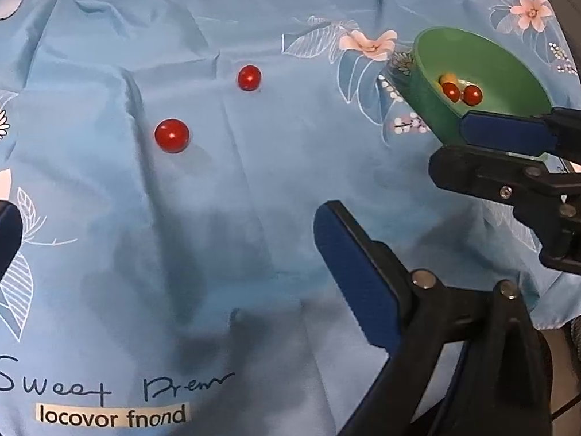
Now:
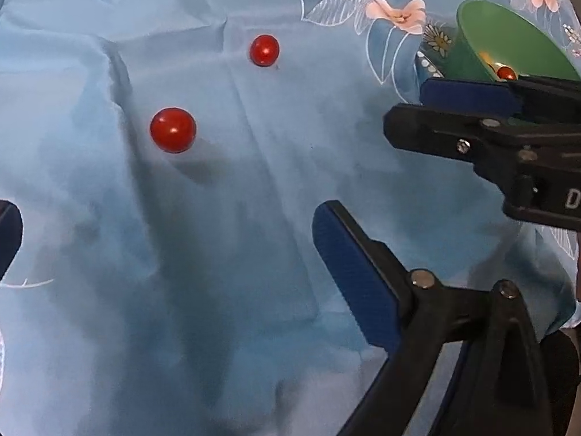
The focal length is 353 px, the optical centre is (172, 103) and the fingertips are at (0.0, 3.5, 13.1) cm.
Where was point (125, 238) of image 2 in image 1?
[131, 209]
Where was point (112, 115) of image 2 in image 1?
[126, 123]
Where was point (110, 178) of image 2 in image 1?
[123, 169]
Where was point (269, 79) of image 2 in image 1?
[252, 100]
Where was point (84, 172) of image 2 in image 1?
[103, 164]
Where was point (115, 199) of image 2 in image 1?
[125, 184]
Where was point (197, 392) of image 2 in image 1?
[177, 329]
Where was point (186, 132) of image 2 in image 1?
[181, 137]
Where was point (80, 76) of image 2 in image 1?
[102, 94]
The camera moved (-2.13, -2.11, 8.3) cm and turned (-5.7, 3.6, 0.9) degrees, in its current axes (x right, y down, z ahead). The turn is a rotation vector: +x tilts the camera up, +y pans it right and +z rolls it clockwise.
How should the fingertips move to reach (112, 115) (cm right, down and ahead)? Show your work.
Same point in image 1: (126, 123)
Lens distortion: small
With the camera's turn undone = (126, 123) rotated by (5.7, -3.6, -0.9) degrees = (103, 89)
Disparity in y = 89 - 115 = -26 px
Pixels from centre = 89 - 103 = -14 px
Depth = (focal length * move down - pixels from centre * move ahead) / disparity = (353 * (-2.11) - (-14) * 8.3) / (-26) = (-744.83 - (-116.2)) / (-26) = -628.63 / (-26) = 24.2 cm
Right of the camera = (x - centre x) * depth / focal length = (112 - 172) * 24.2 / 353 = -4.1 cm
Down from the camera = (y - centre y) * depth / focal length = (115 - 103) * 24.2 / 353 = 0.8 cm
Offset = (right, down, depth) - fingertips = (-4.1, 0.8, 24.2) - (0.0, 3.5, 13.1) = (-4.1, -2.7, 11.1) cm
If I closed now, would that point be between the fingertips? no
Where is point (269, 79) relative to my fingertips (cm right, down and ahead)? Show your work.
Same point in image 1: (252, 100)
Lens distortion: small
With the camera's turn undone = (252, 100) rotated by (5.7, -3.6, -0.9) degrees = (229, 64)
Disparity in x = 229 - 269 = -40 px
Pixels from centre = 229 - 172 = 57 px
Depth = (focal length * move right - pixels from centre * move ahead) / disparity = (353 * (-2.13) - 57 * 8.3) / (-40) = (-751.89 - 473.1) / (-40) = -1224.99 / (-40) = 30.6 cm
Right of the camera ~ 8.6 cm
Down from the camera ~ -2.1 cm
Offset = (right, down, depth) - fingertips = (8.6, -2.1, 30.6) - (0.0, 3.5, 13.1) = (8.6, -5.6, 17.5) cm
If I closed now, would that point be between the fingertips? no
